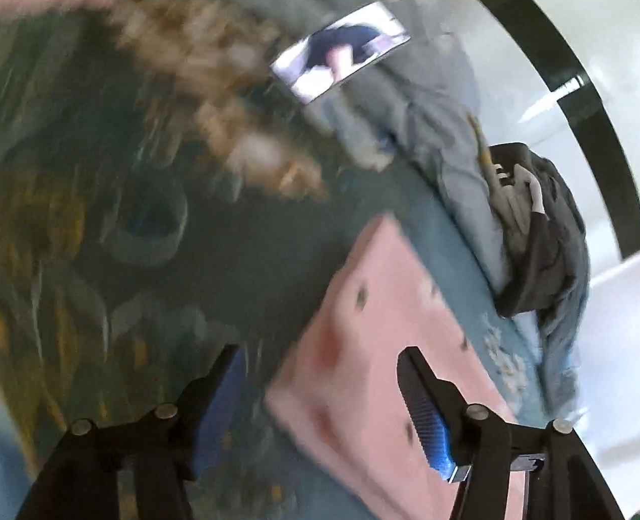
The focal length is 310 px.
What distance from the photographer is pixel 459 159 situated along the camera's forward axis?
425 mm

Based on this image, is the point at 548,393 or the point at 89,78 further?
the point at 548,393

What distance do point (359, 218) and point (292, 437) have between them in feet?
0.666

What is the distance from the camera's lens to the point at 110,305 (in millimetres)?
113

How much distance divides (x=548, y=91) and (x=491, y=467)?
1.874 metres

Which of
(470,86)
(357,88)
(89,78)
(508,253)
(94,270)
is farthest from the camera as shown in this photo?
(470,86)

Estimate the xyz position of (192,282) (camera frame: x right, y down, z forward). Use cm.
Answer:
(-6.5, 1.1, 14.9)

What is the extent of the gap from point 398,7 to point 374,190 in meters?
0.315

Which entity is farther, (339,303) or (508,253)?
(508,253)

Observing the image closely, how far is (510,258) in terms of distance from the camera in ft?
1.534

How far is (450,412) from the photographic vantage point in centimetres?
7.5

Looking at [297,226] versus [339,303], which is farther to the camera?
[297,226]

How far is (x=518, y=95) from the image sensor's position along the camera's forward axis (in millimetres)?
1239

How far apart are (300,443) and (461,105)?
52.2 centimetres

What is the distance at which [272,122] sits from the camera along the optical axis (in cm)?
26.5

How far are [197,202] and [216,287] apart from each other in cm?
5.5

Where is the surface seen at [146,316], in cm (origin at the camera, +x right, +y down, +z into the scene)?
(-7.9, 2.5, 12.4)

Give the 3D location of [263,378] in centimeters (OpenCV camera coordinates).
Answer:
(-3.0, 6.2, 15.2)

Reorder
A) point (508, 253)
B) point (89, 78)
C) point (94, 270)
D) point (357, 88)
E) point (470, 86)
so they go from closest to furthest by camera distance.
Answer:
1. point (94, 270)
2. point (89, 78)
3. point (357, 88)
4. point (508, 253)
5. point (470, 86)

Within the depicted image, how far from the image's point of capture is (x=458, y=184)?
438mm

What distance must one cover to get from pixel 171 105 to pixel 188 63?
0.068 m

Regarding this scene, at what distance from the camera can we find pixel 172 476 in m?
0.049

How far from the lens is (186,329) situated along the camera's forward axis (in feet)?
0.444
